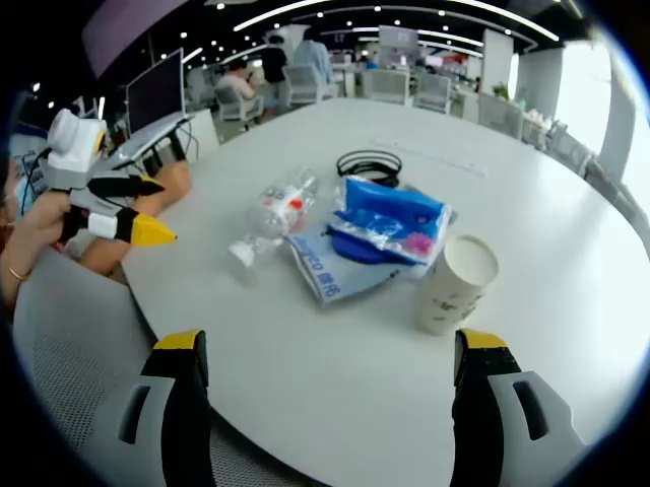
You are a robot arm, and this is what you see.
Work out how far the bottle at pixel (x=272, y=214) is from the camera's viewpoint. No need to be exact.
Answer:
24 cm or so.
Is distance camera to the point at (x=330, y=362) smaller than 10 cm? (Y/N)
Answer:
N
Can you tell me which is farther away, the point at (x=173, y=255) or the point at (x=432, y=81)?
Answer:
The point at (x=432, y=81) is the more distant one.
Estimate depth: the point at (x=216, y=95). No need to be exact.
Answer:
Roughly 196 cm from the viewpoint.
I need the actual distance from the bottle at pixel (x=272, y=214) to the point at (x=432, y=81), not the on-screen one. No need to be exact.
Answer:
Roughly 301 cm.
